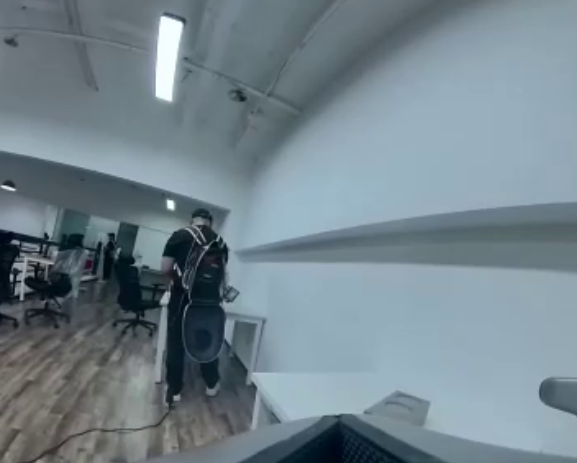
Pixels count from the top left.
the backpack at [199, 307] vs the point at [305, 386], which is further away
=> the backpack at [199, 307]
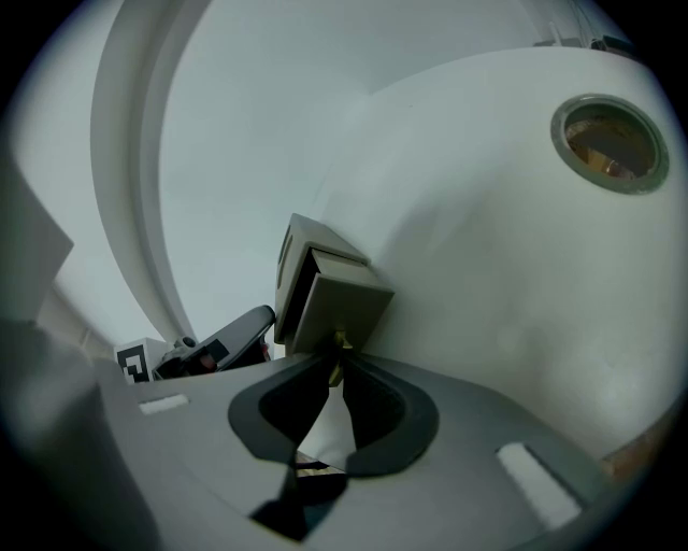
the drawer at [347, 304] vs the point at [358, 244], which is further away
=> the point at [358, 244]
